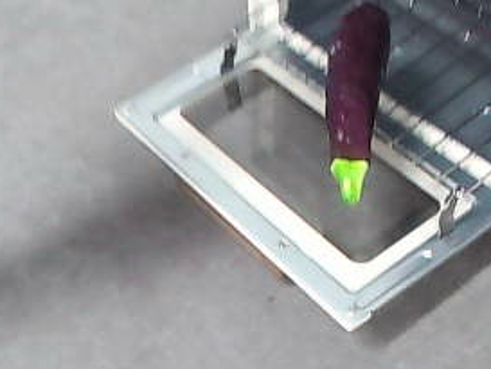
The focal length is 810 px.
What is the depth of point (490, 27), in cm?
68.6
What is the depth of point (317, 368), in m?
0.586
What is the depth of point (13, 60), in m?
0.806
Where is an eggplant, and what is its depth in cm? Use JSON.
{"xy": [357, 54], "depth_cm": 59.4}
